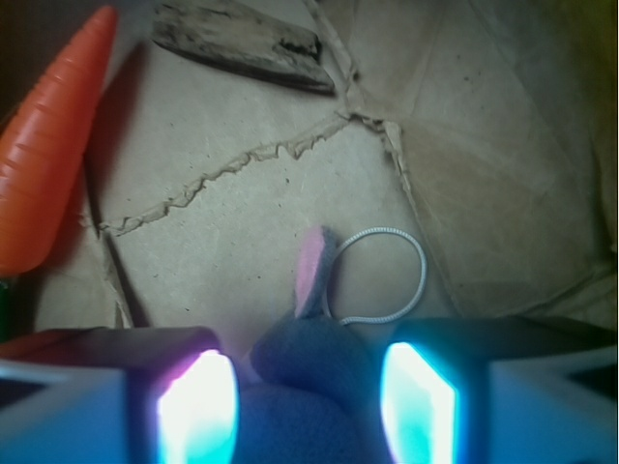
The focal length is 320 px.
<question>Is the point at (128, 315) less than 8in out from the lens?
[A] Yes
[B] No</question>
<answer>[A]</answer>
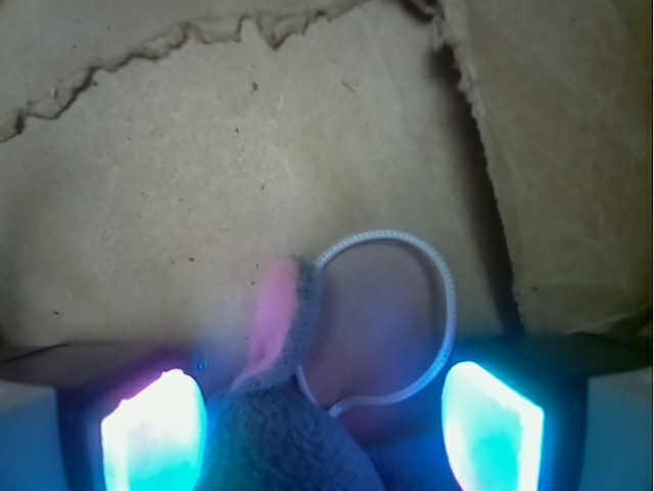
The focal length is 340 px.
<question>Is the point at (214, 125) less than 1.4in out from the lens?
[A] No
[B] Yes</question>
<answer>[A]</answer>
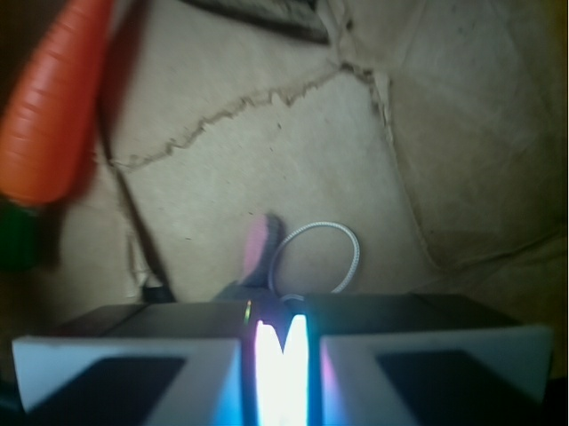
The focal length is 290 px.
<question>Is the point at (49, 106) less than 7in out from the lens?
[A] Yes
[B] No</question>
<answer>[A]</answer>
